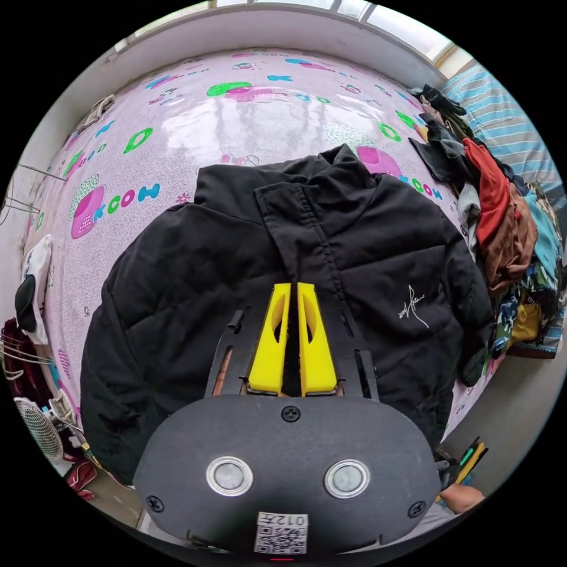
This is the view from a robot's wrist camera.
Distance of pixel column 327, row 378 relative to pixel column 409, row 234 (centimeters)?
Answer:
20.0 cm
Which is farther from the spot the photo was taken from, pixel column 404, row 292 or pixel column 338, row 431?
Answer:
Pixel column 404, row 292
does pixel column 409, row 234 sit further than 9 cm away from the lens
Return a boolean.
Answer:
True
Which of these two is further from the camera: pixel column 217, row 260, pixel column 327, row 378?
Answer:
Pixel column 217, row 260
